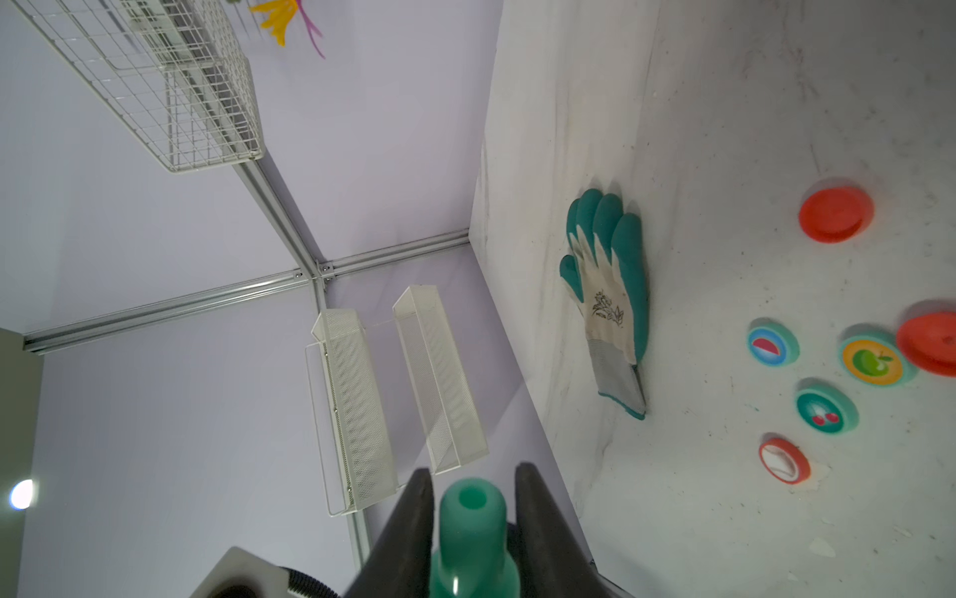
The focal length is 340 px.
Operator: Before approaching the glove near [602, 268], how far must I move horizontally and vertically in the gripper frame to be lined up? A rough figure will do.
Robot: right 13 cm and down 4 cm
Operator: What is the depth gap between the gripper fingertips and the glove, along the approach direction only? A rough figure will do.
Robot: 25 cm
